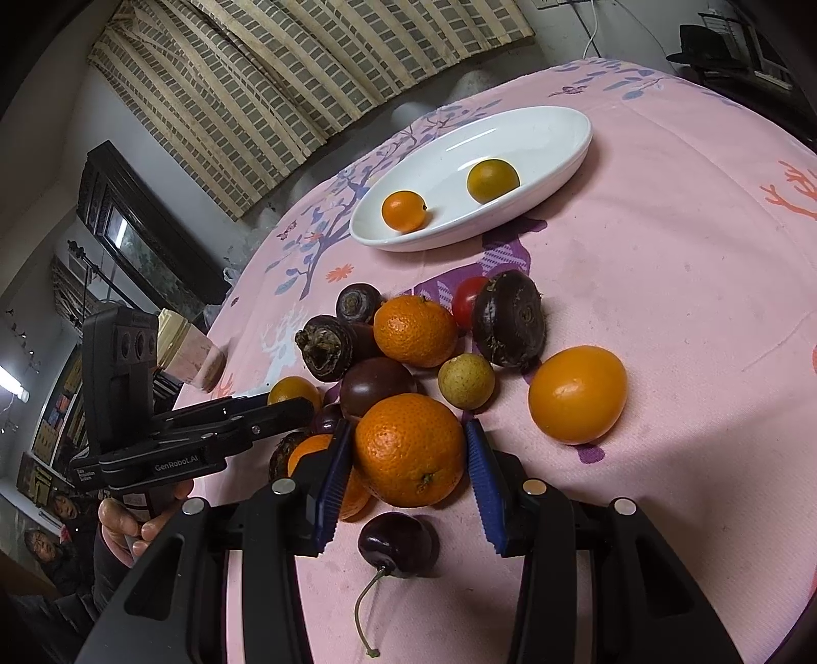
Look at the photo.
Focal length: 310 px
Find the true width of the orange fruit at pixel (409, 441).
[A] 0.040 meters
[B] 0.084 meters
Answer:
A
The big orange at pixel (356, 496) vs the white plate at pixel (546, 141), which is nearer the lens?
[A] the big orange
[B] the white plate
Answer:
A
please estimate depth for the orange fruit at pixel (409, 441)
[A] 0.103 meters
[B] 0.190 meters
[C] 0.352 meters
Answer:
A
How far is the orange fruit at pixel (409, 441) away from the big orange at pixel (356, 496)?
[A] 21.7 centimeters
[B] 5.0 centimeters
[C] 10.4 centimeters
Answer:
B
